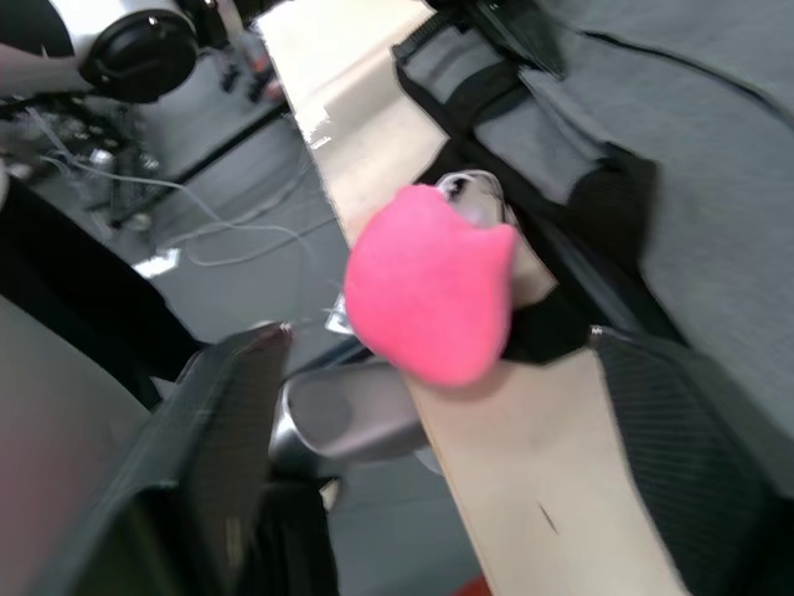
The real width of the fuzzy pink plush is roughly 82 mm.
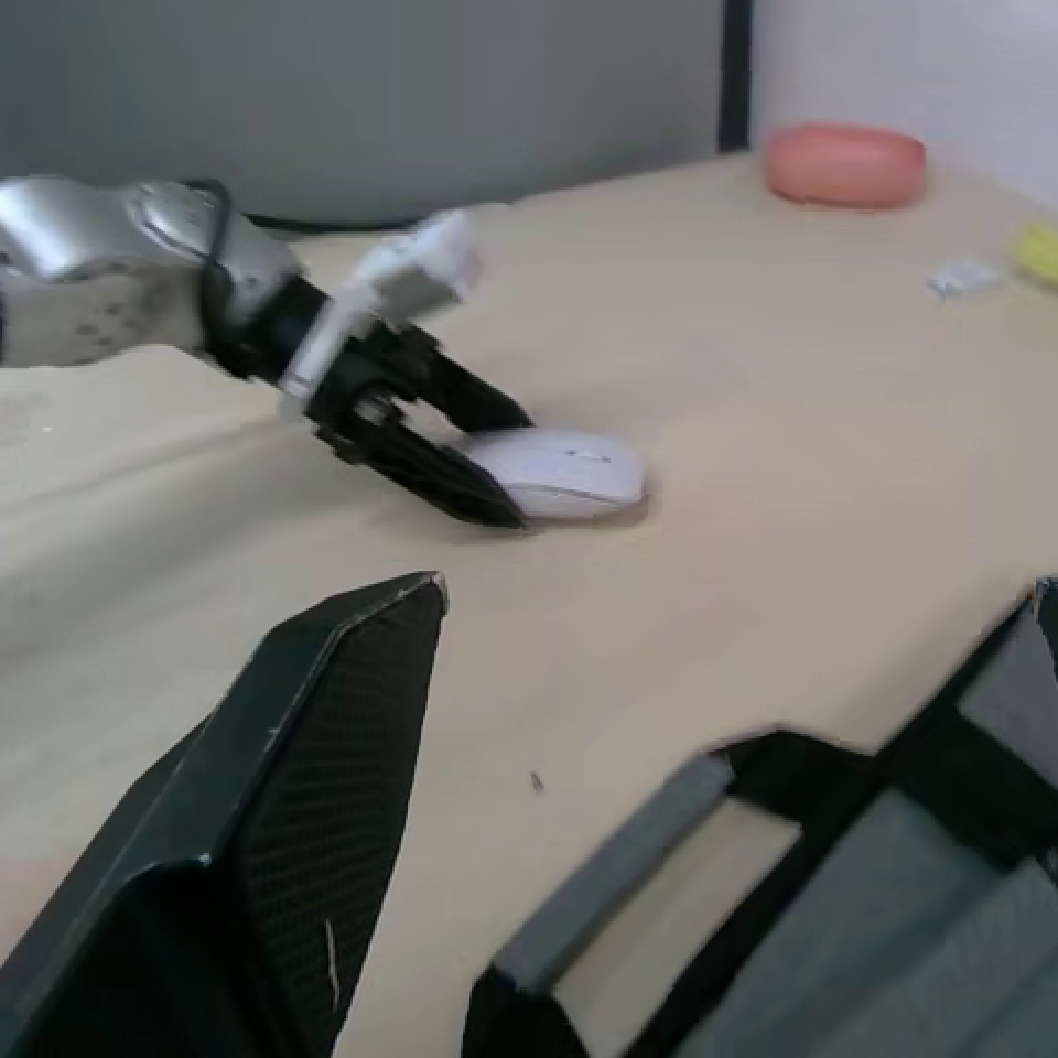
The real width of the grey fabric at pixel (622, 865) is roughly 16 mm.
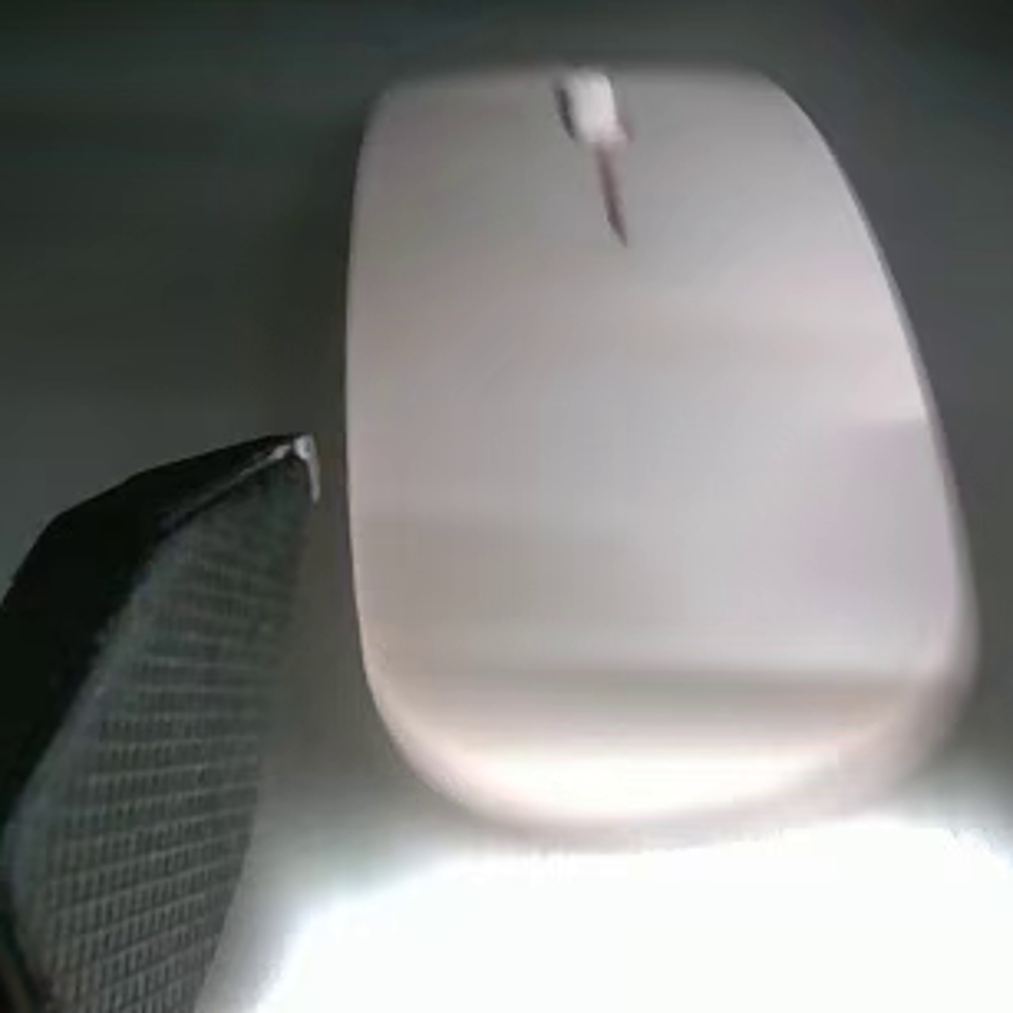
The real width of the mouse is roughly 54 mm.
